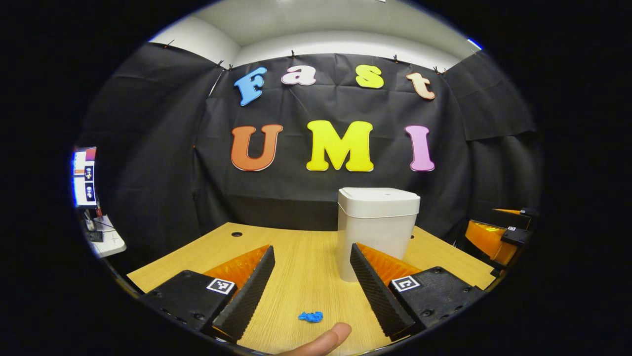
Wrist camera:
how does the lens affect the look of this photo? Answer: it's a fisheye shot, so the view is curved and rounded with black filling the corners.
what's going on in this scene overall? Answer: a gripper with two black and orange jaws is pointed at a light wooden table, where a small crumpled blue thing lies near someone's finger. a white bin with a lid stands on the table too. behind it, colourful letters spelling 'fast umi' hang on black fabric.
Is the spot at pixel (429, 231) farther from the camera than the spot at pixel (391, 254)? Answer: yep
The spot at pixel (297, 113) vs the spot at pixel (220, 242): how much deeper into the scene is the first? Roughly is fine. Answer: 249 millimeters
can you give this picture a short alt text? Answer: a fisheye view of a two-jawed gripper over a wooden table, with a white bin and colourful letters on a black curtain behind it.
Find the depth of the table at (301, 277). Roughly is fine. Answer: 366 millimeters
